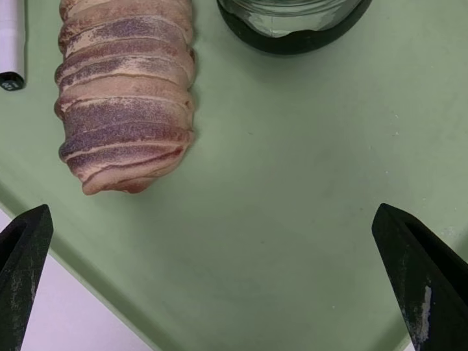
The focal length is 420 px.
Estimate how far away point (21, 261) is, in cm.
9.5
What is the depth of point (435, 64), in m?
0.20
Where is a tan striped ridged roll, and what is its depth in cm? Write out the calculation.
Position in the image: (126, 69)
Edges: (59, 97), (191, 97)
Size in the image = 191 - 59 = 132 px
Actual size ≈ 6.2 cm
Distance = focal length × actual size / size in the image = 420 × 6.2 / 132 = 19.7 cm
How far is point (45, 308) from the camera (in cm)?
23.1
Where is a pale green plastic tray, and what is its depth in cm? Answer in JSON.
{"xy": [423, 117], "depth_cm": 19.7}
